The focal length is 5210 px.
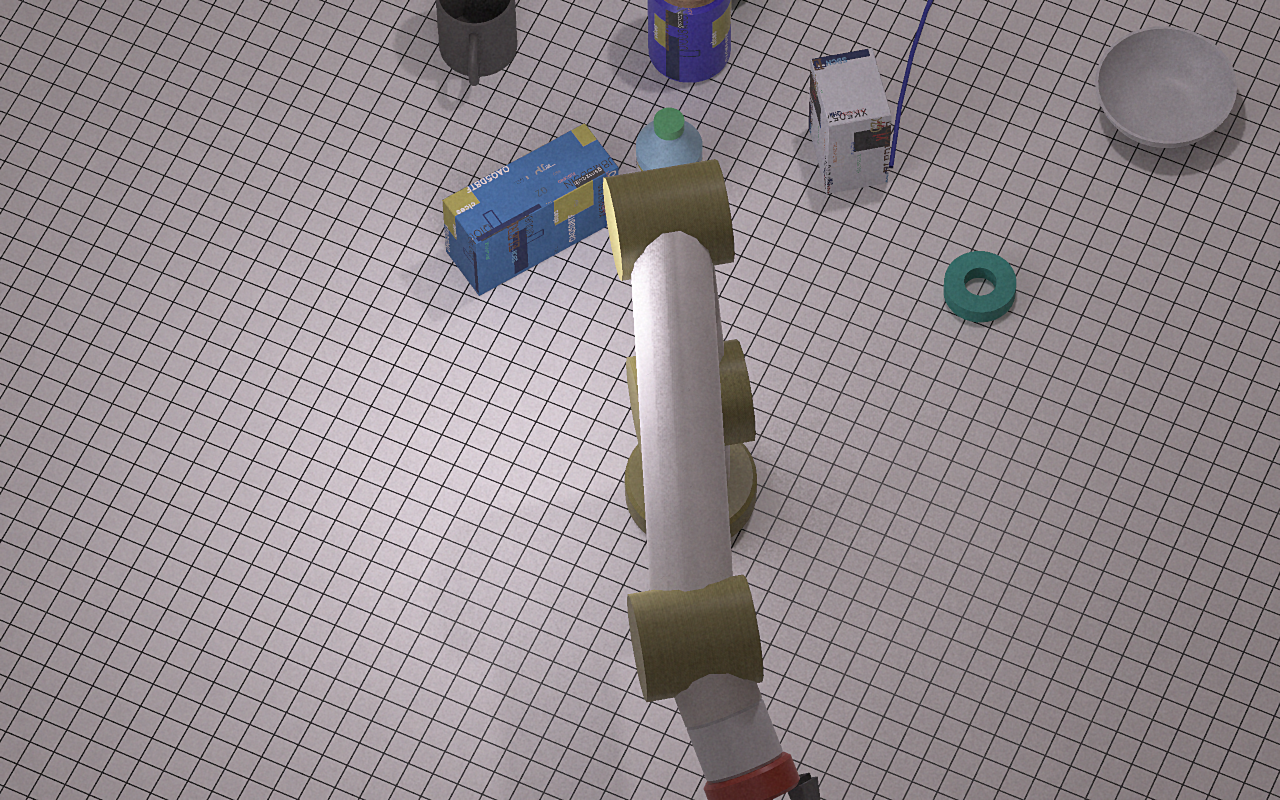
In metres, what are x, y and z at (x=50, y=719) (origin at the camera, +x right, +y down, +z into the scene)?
(-0.554, 0.300, 4.894)

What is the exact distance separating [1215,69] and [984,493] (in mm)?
532

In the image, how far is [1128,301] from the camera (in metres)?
5.118

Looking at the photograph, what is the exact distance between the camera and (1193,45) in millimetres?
5229

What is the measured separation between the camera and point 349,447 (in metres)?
5.042

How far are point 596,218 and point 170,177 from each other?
43.3cm

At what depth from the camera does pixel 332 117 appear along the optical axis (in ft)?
17.183

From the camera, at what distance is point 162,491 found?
501.9cm

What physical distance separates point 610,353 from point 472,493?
0.205m

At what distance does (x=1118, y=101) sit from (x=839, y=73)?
307 mm

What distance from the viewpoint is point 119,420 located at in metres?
5.060

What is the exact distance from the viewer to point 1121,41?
5218mm

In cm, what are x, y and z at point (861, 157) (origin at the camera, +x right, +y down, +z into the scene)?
(21.9, -23.9, 514.0)

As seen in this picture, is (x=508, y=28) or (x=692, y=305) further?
(x=508, y=28)

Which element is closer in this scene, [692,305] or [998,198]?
[692,305]

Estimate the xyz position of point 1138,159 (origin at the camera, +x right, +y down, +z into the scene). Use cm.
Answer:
(49.8, -24.0, 520.2)

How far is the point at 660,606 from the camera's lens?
4.574 metres

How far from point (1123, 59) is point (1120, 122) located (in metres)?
0.070

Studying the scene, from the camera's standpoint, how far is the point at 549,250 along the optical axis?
5138 mm

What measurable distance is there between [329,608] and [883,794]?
559 millimetres
